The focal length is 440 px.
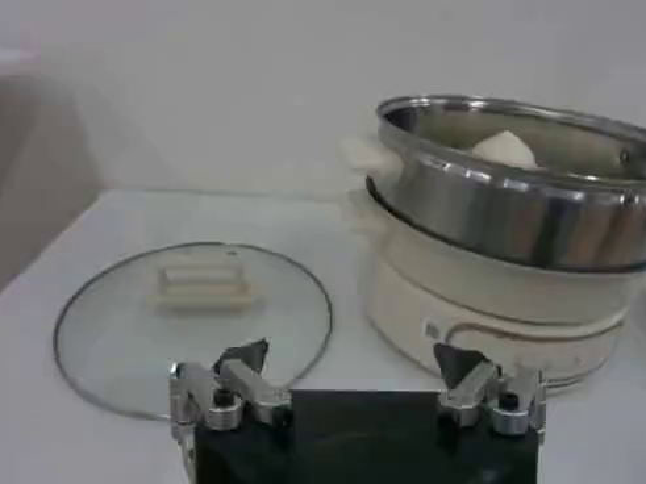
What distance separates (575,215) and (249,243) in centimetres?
43.6

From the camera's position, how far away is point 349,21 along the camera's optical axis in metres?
0.631

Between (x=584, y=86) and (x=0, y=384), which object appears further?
(x=584, y=86)

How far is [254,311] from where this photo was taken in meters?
0.493

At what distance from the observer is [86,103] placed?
694mm

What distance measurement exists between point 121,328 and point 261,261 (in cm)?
19.1

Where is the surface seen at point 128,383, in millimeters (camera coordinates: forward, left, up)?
(394, 175, -128)

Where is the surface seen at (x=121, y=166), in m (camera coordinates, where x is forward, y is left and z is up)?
(0.747, 0.343, 0.129)

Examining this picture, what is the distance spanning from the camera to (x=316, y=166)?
74.4 cm

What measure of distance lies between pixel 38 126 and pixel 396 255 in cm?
64.8

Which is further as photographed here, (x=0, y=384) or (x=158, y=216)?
(x=158, y=216)

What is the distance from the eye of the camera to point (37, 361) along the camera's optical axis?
16.21 inches

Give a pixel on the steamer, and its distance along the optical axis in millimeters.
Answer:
(533, 197), 294 millimeters

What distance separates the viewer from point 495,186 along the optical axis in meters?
0.302

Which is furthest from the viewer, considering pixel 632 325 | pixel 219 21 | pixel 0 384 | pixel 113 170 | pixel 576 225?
pixel 113 170

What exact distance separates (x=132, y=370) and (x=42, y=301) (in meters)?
0.163

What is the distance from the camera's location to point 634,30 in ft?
2.084

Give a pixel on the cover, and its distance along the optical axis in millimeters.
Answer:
(194, 314), 481 millimeters

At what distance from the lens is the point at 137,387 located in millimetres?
391
